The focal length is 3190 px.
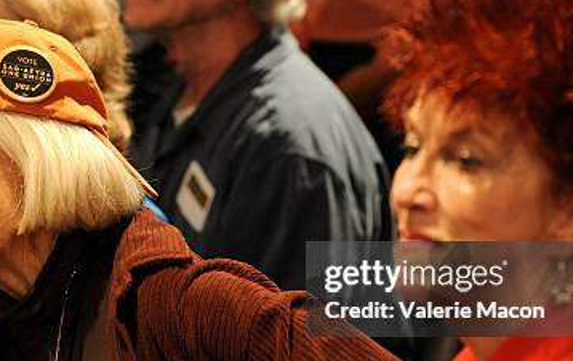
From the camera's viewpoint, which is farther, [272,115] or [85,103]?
[272,115]

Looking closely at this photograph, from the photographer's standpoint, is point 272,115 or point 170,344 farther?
point 272,115

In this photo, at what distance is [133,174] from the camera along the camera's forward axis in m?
4.37

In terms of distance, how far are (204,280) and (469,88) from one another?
767 mm

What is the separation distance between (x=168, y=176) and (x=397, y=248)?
2.21 m

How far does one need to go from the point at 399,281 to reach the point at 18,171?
759mm

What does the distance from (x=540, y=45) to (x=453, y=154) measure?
219mm

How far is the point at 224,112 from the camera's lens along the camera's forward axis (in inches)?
229

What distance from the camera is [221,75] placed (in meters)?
6.01

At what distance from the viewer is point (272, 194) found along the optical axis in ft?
17.7

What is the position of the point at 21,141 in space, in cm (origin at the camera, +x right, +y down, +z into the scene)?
(-35, -5, 420)

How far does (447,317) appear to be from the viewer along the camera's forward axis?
3.65m

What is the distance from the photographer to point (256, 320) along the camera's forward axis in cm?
396

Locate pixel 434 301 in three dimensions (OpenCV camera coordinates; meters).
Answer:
(0.17, 0.14, 3.63)

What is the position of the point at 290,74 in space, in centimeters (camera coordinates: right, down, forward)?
(1, -19, 576)

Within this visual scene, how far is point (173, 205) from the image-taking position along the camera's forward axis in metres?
5.67

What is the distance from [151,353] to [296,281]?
43.2 inches

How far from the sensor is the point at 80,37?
537cm

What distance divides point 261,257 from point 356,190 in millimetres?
241

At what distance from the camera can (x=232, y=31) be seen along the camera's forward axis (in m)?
6.09

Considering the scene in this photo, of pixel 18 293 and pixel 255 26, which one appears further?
pixel 255 26
